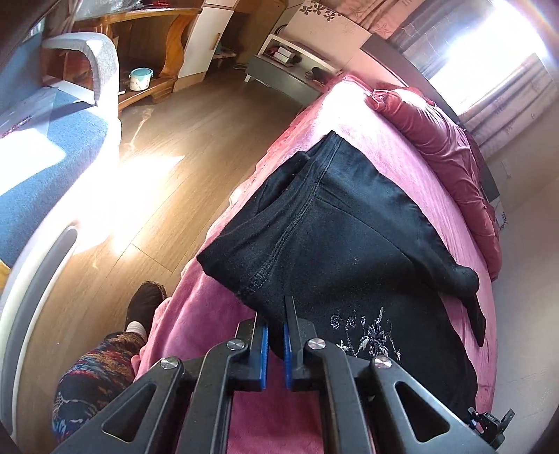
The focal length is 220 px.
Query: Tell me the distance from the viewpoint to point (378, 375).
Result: Approximately 5.7 centimetres.
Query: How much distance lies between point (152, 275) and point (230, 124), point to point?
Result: Approximately 83.9 centimetres.
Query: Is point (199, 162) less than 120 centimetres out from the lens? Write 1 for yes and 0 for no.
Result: 1
